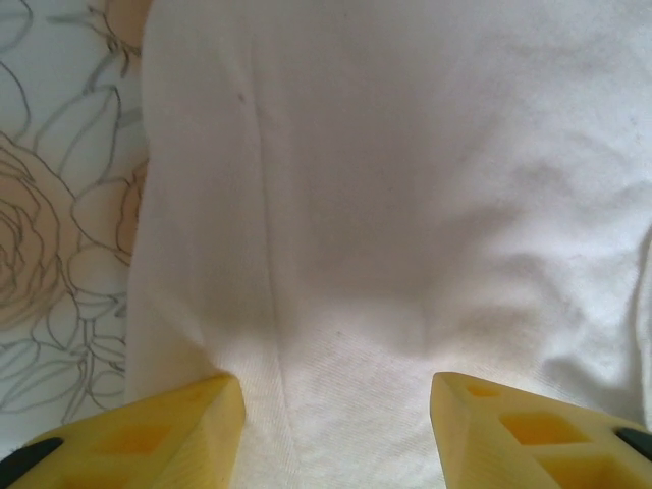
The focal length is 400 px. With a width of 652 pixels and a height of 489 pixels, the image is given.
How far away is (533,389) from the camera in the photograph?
4.97 inches

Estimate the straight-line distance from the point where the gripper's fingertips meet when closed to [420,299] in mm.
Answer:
31

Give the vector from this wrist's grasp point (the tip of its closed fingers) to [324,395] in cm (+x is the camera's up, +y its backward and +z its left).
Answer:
(-0.4, -0.8, 0.3)

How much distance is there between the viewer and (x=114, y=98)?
75 mm

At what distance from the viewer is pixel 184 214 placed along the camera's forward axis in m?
0.08

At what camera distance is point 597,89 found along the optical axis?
0.344 feet

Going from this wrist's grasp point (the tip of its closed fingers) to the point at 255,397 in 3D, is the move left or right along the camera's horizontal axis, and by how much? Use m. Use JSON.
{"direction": "left", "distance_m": 0.020}

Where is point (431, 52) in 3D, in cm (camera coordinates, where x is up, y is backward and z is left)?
(4.4, -9.0, -2.3)

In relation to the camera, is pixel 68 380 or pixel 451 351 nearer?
pixel 68 380

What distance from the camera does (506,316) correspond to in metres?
0.12

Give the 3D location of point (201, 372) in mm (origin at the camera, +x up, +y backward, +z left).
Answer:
(-29, -91, 30)

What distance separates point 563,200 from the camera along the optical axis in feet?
0.35

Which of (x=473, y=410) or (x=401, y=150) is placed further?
(x=401, y=150)

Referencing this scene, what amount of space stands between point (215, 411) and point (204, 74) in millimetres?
66

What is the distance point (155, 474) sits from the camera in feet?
0.18

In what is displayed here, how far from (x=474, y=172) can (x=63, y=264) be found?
0.309 ft

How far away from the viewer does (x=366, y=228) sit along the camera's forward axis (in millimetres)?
94

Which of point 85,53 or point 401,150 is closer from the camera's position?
point 85,53

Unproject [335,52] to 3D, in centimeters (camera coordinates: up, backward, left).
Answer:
(4.1, -8.4, -0.1)

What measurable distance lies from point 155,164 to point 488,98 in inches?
3.08

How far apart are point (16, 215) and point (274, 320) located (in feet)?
0.18

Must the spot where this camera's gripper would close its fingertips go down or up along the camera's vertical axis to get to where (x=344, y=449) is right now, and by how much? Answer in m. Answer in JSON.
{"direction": "down", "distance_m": 0.021}

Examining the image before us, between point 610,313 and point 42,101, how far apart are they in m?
0.16

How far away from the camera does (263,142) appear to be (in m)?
0.08

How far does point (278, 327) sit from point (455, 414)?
0.140ft
